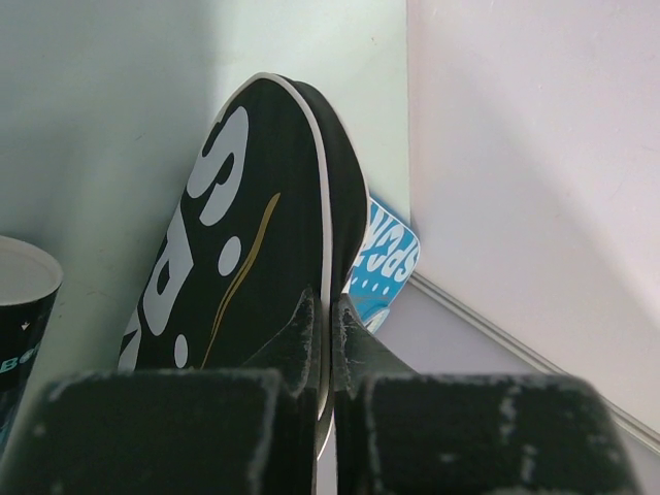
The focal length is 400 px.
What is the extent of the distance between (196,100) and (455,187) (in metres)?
0.446

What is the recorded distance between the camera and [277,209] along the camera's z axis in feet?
0.570

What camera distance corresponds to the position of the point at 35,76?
0.656 feet

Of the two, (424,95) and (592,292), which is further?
(592,292)

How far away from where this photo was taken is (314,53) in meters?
0.341

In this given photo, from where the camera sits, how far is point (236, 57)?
0.932ft

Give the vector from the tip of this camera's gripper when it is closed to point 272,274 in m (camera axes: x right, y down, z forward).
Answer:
(-0.024, -0.008, 0.020)

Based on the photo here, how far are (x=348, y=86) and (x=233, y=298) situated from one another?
0.950 ft

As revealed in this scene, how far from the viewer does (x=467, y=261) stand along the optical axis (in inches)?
31.40

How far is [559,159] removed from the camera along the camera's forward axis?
44.1 cm

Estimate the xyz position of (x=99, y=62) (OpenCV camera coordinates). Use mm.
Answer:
(-128, -103, 218)

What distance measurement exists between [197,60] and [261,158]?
0.391 ft

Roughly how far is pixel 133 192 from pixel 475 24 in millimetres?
345

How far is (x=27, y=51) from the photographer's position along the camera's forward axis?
0.192 m

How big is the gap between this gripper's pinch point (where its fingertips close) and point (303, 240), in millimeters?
24

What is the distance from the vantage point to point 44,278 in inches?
8.53

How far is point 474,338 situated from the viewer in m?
1.006

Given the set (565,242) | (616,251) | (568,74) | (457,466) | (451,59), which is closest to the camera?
(457,466)

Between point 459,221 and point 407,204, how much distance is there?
0.317 feet

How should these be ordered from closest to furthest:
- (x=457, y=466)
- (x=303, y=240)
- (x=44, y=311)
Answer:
1. (x=457, y=466)
2. (x=303, y=240)
3. (x=44, y=311)

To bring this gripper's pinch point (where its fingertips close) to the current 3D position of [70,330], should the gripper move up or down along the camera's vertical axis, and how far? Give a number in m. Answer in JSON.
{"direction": "down", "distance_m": 0.043}

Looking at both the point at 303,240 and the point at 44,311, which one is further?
the point at 44,311

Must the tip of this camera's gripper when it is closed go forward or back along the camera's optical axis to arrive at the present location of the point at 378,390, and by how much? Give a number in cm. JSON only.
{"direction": "back", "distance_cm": 11.6}

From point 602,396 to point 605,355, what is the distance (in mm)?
173

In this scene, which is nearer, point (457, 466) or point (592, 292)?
point (457, 466)

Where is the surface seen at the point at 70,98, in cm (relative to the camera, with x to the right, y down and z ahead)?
(-14.3, -8.3, 21.7)

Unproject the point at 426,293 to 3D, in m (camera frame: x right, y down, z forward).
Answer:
(0.246, 0.113, 1.068)
